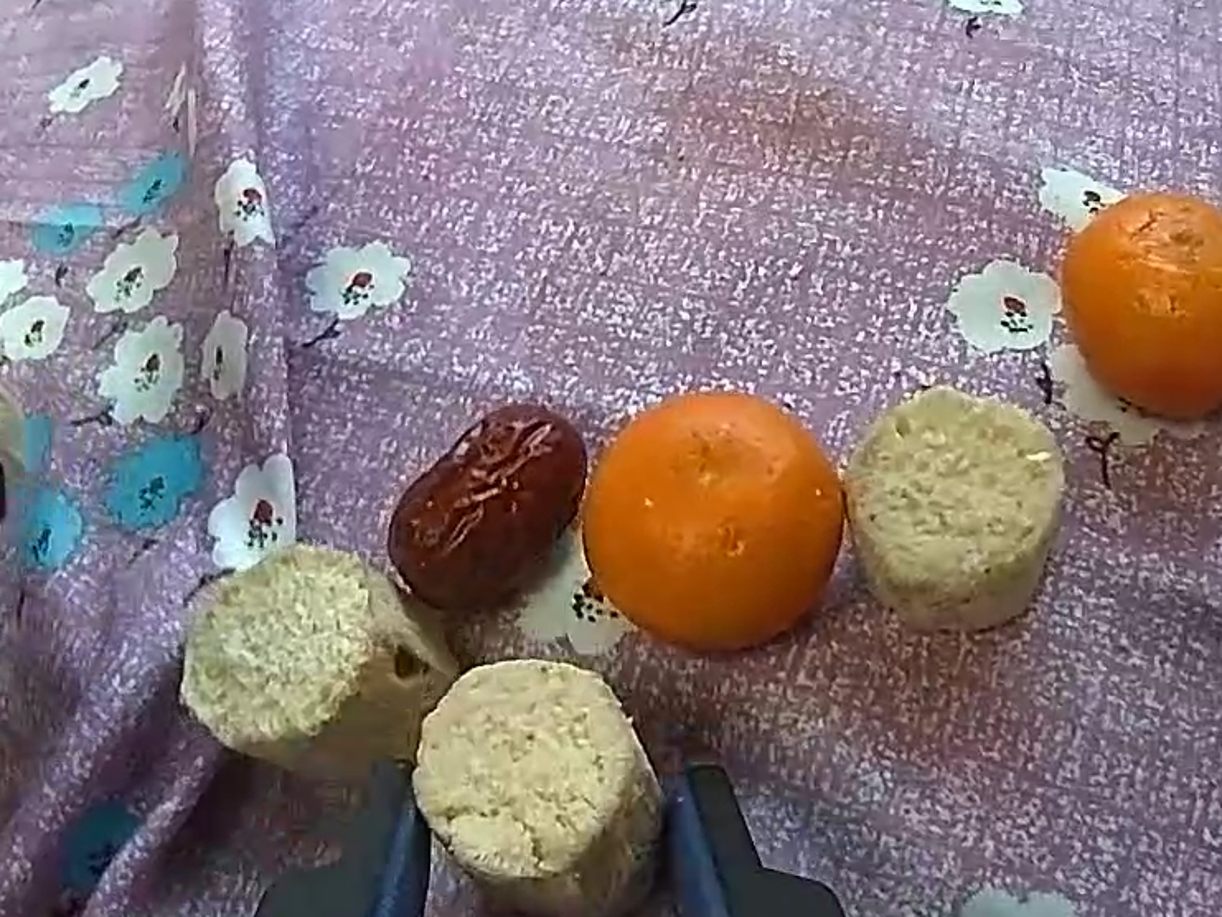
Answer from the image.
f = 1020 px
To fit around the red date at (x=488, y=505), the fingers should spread 2 centimeters.
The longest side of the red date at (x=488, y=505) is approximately 3 centimeters.
